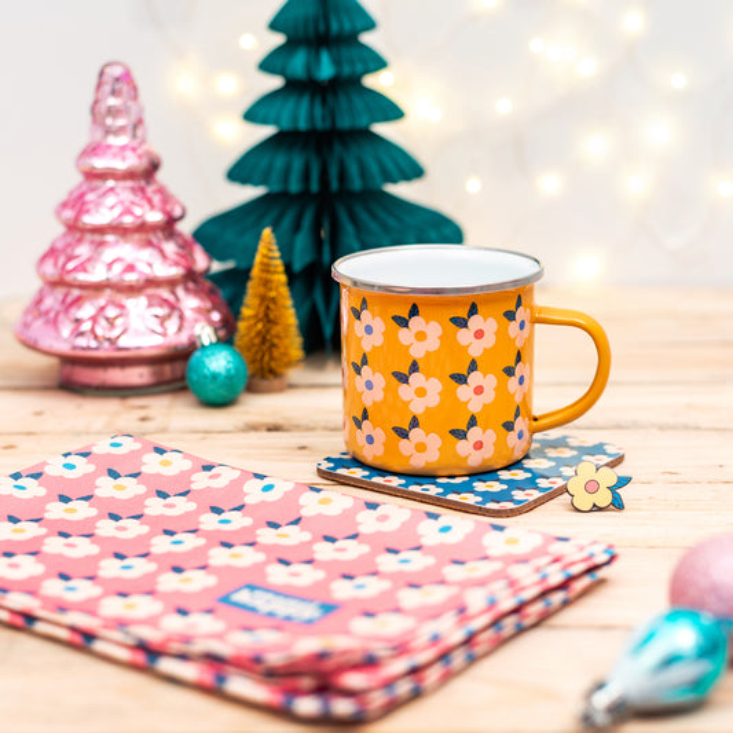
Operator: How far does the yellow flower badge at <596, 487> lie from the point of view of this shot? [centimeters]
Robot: Approx. 68.8 centimeters
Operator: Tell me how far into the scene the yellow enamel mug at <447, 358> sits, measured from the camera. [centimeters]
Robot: Approx. 69.9 centimeters
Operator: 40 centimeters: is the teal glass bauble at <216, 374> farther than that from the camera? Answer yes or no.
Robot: Yes
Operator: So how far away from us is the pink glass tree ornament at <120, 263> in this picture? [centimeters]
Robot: Approx. 85.3 centimeters
